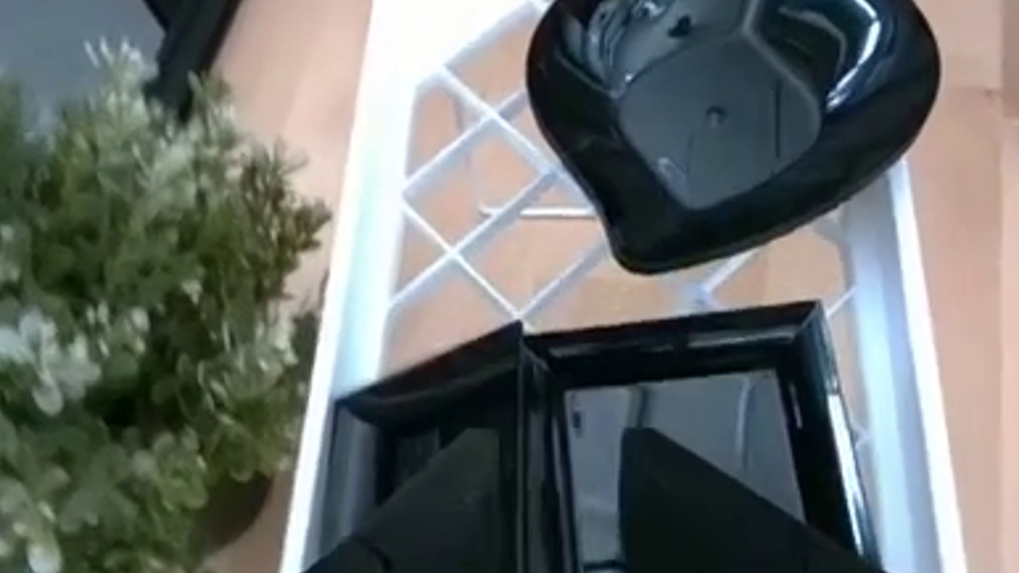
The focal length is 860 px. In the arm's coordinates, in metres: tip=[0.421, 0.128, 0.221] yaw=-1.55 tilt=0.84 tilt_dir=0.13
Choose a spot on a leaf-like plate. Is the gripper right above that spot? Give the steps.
Leaf-like plate: at (735, 75)
Where the gripper would land: (581, 565)
Gap right in the picture ≈ 0.041 m
Gap up in the picture ≈ 0.102 m
Picture right, in the arm's axes = (cos(yaw), sin(yaw)) = (cos(-1.55), sin(-1.55)) = (0.021, -1.000)
Picture up, in the arm's axes = (-sin(yaw), cos(yaw)) = (1.000, 0.021)
Move = gap right × picture right + gap up × picture up = 0.041 × (0.021, -1.000) + 0.102 × (1.000, 0.021) = (0.103, -0.039) m
Goal = tip + move = (0.421, 0.128) + (0.103, -0.039) = (0.524, 0.089) m
Length of the move = √(0.103² + (-0.039)²) = 0.110 m
Lined up (within 0.02 m)? 0.110 ≥ 0.02, so no
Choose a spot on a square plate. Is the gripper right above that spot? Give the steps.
Square plate: at (727, 418)
Where the gripper would land: (581, 565)
Gap right in the picture ≈ 0.031 m
Gap up in the picture ≈ 0.027 m
Picture right, in the arm's axes = (cos(yaw), sin(yaw)) = (cos(-1.55), sin(-1.55)) = (0.021, -1.000)
Picture up, in the arm's axes = (-sin(yaw), cos(yaw)) = (1.000, 0.021)
Move = gap right × picture right + gap up × picture up = 0.031 × (0.021, -1.000) + 0.027 × (1.000, 0.021) = (0.028, -0.030) m
Goal = tip + move = (0.421, 0.128) + (0.028, -0.030) = (0.449, 0.098) m
Length of the move = √(0.028² + (-0.030)²) = 0.041 m
Lined up (within 0.02 m)? 0.041 ≥ 0.02, so no
